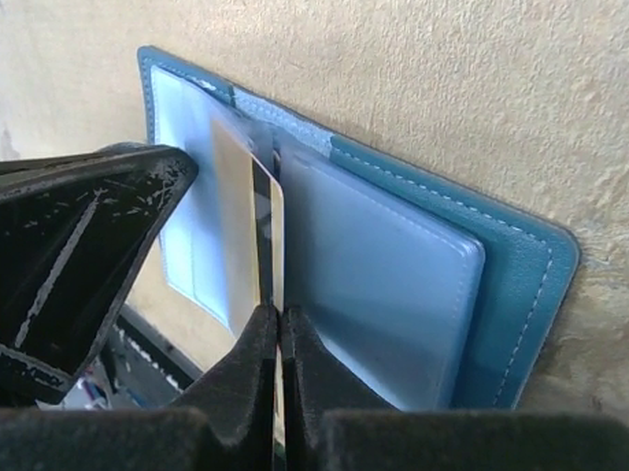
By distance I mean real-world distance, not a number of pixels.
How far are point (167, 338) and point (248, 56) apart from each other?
19.8cm

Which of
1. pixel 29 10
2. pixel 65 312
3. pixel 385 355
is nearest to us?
pixel 385 355

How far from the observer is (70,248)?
154 millimetres

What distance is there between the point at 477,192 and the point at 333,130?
40 millimetres

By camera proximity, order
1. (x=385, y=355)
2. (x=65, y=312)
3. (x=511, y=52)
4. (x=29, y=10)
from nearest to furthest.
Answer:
(x=511, y=52)
(x=385, y=355)
(x=65, y=312)
(x=29, y=10)

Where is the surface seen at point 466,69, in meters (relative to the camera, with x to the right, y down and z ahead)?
(0.027, -0.030, 0.099)

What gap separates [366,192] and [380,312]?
30 millimetres

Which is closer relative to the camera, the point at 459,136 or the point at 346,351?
the point at 459,136

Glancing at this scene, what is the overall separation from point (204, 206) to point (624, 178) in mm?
132

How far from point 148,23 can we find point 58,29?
0.325 ft

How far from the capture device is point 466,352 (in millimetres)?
118

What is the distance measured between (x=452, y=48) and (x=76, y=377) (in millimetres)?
134

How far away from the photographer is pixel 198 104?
0.546ft

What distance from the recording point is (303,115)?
138 mm

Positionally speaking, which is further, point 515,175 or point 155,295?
point 155,295

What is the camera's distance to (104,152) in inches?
6.62

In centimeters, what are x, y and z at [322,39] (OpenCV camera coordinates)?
(0.2, -4.4, 12.4)

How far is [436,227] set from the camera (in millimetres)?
109

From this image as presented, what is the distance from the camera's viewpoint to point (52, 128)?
0.321 m

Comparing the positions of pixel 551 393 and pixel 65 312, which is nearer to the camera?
pixel 551 393

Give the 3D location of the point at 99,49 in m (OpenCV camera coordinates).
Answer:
(-0.090, -0.078, 0.223)

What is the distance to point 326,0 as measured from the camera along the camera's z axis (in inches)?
4.67

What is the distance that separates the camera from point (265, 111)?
14.6cm
